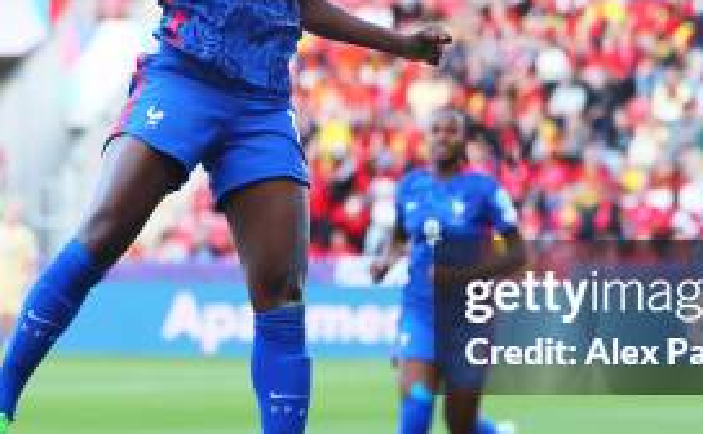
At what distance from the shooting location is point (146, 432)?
2600 cm

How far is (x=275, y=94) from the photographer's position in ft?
26.6

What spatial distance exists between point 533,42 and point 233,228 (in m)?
31.2

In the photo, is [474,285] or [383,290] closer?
[474,285]

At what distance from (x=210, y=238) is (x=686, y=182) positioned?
307 inches

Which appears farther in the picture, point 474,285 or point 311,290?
point 311,290

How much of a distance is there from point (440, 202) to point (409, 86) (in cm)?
2362

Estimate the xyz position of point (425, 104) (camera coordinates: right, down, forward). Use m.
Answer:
(1.00, -1.52, 39.29)

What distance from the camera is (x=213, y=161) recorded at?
8008 millimetres

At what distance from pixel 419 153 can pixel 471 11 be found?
102 inches

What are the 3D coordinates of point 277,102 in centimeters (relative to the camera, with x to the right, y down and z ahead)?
(-21, -32, 813)

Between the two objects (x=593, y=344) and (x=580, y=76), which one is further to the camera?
(x=580, y=76)

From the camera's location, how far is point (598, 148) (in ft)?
121

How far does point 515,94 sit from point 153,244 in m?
6.43

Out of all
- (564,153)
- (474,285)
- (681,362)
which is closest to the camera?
(681,362)

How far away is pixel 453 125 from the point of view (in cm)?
1602

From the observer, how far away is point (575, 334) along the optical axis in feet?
51.4

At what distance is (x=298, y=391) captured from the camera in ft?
27.2

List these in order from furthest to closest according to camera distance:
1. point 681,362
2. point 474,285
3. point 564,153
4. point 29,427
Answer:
point 564,153 > point 29,427 > point 474,285 > point 681,362

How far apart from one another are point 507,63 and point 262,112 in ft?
101

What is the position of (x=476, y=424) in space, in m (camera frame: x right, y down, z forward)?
(0.75, 1.24, 17.36)

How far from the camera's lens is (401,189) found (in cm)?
1645

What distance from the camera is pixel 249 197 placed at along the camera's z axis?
7973mm
